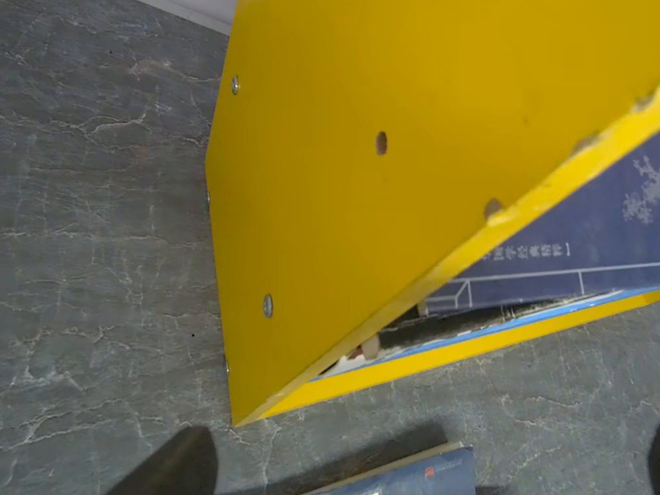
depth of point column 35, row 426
31.2 centimeters

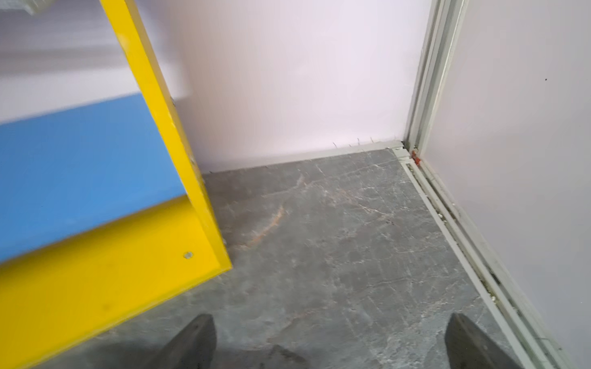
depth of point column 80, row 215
23.9 centimeters

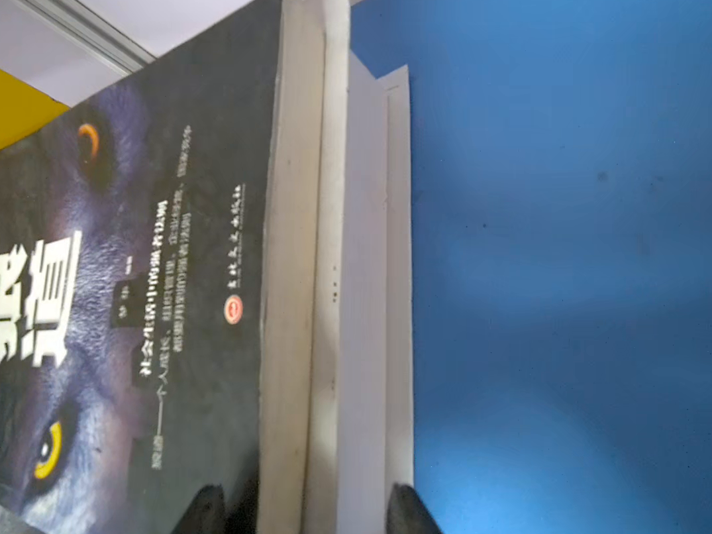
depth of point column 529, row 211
13.9 centimeters

